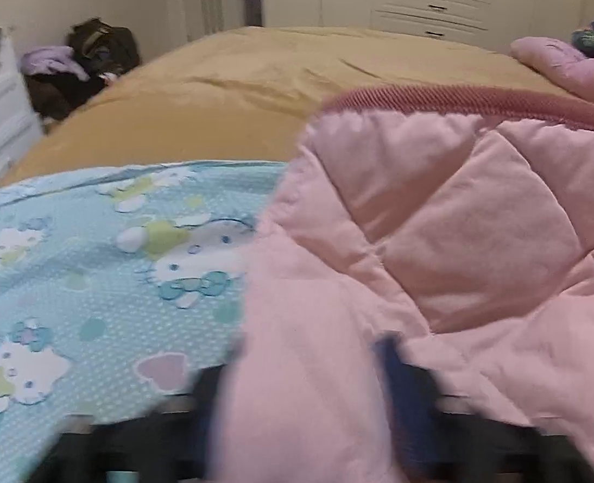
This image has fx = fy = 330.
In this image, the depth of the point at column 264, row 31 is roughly 44.9 in.
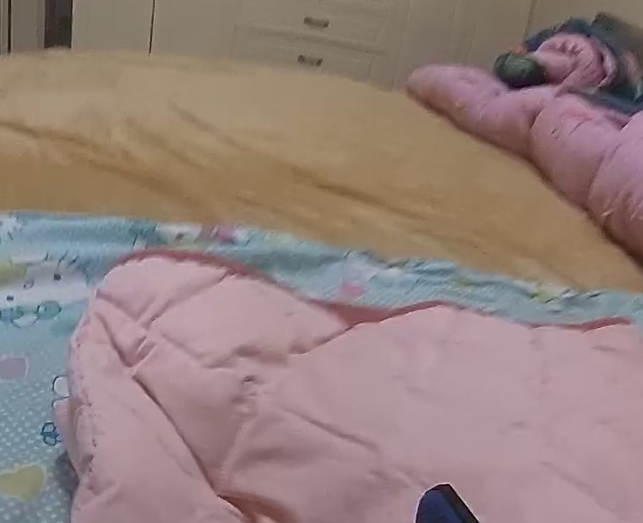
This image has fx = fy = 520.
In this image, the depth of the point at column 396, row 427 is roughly 9.0 in.
